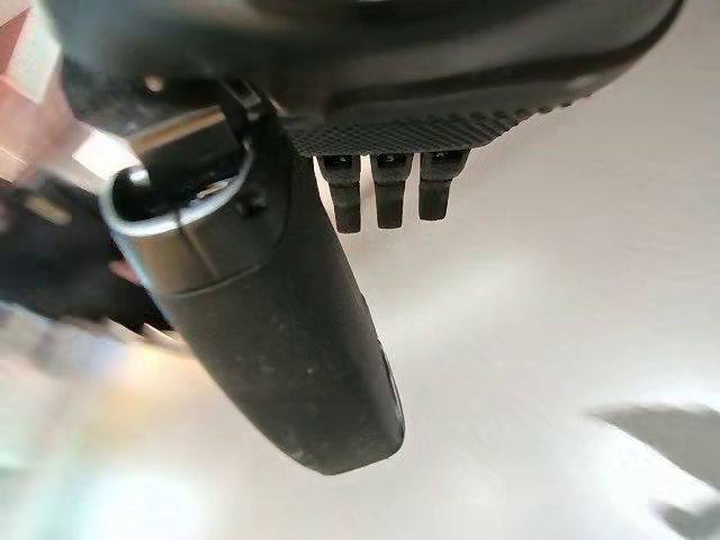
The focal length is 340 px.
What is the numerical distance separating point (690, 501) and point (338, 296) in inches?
10.98

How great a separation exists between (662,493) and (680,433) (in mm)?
41

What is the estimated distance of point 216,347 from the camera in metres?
0.06

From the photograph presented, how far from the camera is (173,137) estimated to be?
0.05 metres

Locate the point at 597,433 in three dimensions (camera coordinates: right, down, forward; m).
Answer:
(0.177, 0.113, 0.253)

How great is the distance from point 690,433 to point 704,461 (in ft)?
0.06

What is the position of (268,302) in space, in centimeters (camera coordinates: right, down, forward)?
(-1.6, 0.3, 5.7)

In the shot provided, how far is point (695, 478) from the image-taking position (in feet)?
0.68

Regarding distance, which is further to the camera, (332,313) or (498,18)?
(332,313)

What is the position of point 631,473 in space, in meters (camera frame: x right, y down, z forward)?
(0.183, 0.129, 0.228)

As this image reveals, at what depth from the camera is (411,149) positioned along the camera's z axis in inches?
3.16

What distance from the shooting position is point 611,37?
0.155 ft

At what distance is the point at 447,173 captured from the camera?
0.15 metres

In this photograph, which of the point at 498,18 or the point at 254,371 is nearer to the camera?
the point at 498,18

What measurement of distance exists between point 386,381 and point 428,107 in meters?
0.07

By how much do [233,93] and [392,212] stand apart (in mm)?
131

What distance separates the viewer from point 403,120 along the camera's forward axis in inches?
2.44

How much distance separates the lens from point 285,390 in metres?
0.07

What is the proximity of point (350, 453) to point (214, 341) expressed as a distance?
2.00 inches

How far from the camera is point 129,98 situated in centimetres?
4.6
